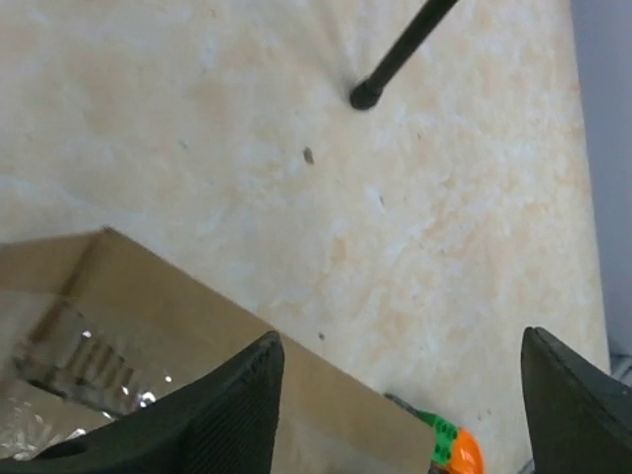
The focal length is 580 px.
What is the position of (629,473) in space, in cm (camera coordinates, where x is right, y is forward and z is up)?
(4.2, 7.1, -3.2)

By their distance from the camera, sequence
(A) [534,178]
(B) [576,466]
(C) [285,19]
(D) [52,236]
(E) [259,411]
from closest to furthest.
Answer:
(B) [576,466], (E) [259,411], (D) [52,236], (C) [285,19], (A) [534,178]

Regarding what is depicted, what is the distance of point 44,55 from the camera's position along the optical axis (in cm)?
28.8

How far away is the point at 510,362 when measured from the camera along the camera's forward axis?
1.780ft

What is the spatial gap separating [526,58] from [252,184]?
0.37m

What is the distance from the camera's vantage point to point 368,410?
0.836ft

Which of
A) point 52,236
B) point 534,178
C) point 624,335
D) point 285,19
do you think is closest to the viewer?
point 52,236

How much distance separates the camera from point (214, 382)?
11.0cm

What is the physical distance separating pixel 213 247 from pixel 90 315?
0.17 metres

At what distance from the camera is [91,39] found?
11.87 inches

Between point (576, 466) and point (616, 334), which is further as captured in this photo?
point (616, 334)

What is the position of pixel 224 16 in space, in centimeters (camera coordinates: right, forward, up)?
(-5.1, 35.0, 12.6)

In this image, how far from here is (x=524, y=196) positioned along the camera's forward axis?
565 millimetres

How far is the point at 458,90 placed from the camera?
19.59 inches

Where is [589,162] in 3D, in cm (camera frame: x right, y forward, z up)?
(35.7, 71.6, 9.8)

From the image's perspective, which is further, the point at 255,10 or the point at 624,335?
the point at 624,335

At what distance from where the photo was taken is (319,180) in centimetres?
39.1

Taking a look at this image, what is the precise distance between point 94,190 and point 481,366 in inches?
14.16

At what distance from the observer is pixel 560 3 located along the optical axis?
630 mm

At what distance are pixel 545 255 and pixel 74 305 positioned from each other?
52.8cm

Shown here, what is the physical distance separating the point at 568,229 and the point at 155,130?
0.49 metres

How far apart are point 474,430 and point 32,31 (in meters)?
0.43

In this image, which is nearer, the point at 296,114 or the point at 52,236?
the point at 52,236
